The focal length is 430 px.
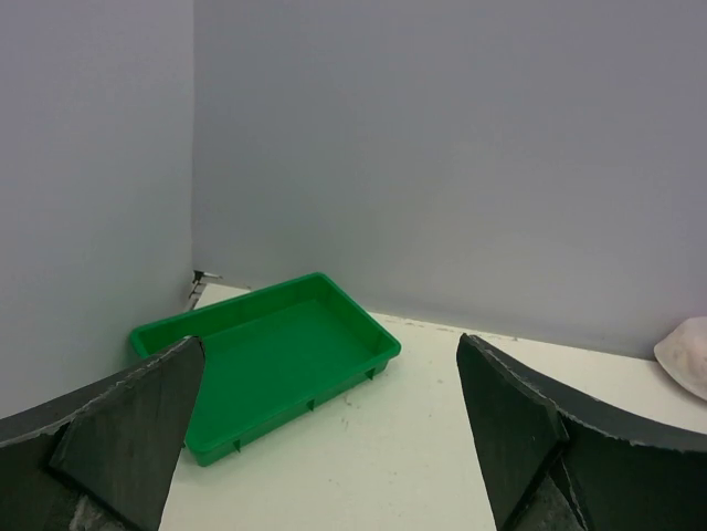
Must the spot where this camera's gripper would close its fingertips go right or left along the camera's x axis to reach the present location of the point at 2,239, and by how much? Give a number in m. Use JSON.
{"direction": "left", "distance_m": 0.295}

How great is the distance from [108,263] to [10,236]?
182mm

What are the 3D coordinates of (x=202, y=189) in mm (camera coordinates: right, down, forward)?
(-300, -150, 816)

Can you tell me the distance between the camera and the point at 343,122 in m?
0.733

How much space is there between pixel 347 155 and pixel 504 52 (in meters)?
0.298

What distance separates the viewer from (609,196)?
30.66 inches

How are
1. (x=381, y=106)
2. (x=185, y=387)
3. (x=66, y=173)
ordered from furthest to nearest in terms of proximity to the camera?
(x=381, y=106), (x=66, y=173), (x=185, y=387)

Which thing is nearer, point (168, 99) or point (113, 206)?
point (113, 206)

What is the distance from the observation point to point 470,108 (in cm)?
71.0

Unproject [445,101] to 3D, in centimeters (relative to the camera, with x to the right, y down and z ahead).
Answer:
(14.0, -27.5, 70.5)

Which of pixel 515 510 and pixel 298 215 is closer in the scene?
pixel 515 510

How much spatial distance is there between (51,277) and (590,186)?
0.820 meters

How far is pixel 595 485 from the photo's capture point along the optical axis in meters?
0.068

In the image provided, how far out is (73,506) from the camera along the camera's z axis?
7.6 centimetres

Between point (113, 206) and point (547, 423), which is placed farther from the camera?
point (113, 206)

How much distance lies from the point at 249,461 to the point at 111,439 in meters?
0.554

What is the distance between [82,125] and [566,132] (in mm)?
699

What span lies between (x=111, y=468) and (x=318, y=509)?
53.3 centimetres

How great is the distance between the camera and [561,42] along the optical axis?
650 millimetres

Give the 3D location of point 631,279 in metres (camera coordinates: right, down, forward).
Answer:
(0.553, 0.021, 0.872)

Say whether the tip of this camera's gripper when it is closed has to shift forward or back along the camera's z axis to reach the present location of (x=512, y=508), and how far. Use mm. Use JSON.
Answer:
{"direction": "back", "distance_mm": 47}

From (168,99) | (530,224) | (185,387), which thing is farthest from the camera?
(530,224)

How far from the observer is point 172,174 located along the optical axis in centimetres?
70.1

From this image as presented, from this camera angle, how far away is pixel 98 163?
0.481 metres

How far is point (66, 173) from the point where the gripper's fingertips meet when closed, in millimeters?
418

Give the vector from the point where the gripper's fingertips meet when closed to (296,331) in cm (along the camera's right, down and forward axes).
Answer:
(-11.2, 9.2, 66.1)

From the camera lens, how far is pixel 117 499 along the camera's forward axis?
91 mm
